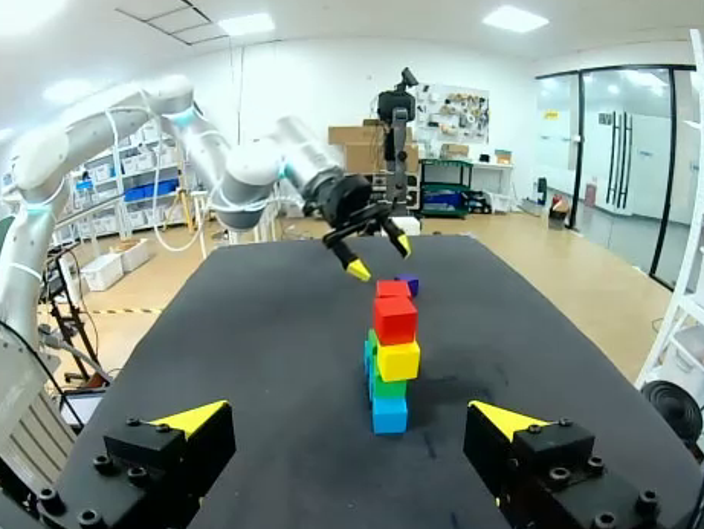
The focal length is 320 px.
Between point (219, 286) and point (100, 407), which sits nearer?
point (100, 407)

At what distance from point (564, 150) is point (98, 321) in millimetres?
5712

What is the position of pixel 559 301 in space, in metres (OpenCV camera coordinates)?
(1.514, 0.244, 1.999)

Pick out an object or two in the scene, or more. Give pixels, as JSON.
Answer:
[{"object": "purple cube", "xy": [411, 283]}]

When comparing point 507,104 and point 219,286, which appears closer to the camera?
point 219,286

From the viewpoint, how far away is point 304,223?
12.536 feet

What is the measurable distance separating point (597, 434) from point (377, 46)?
4695 mm

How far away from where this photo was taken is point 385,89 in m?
3.950

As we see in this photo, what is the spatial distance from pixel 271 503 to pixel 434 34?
15.815ft

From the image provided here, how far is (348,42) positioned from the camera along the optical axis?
3.626 metres

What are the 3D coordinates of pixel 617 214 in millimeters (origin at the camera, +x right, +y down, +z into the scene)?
(3260, -709, 2963)

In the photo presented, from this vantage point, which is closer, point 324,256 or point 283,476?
point 283,476

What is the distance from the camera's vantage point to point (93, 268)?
227.0cm

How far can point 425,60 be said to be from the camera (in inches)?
150.23

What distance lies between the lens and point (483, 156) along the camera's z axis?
4.349m

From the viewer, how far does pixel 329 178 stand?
543 mm

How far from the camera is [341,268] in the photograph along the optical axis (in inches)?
25.32

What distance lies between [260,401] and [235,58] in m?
4.650
